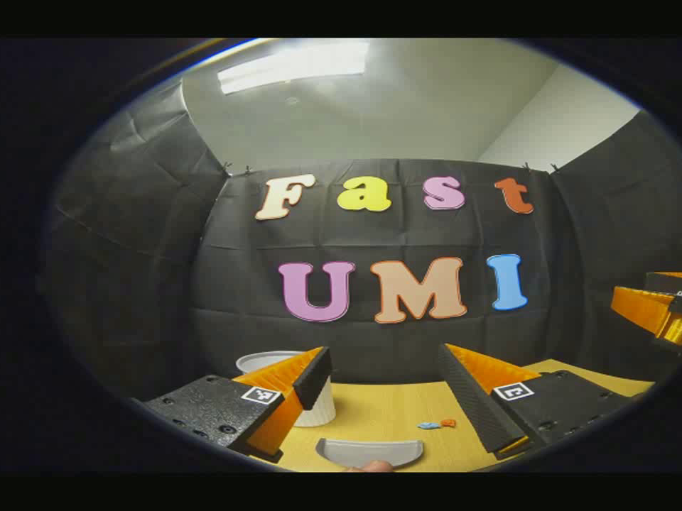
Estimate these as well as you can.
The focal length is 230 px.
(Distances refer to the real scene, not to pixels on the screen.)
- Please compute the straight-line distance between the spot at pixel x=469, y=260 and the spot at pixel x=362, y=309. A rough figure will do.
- The vector from the spot at pixel x=469, y=260 to the spot at pixel x=362, y=309 has a length of 34 centimeters.
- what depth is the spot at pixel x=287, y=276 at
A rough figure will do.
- Looking through the camera, the spot at pixel x=287, y=276 is about 63 centimeters away.
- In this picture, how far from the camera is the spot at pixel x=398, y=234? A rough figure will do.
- The spot at pixel x=398, y=234 appears at a camera distance of 62 centimeters.
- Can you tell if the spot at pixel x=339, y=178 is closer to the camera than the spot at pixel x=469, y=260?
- no
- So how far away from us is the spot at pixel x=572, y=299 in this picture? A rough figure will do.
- Along the camera's viewing axis, the spot at pixel x=572, y=299 is 48 centimeters out.
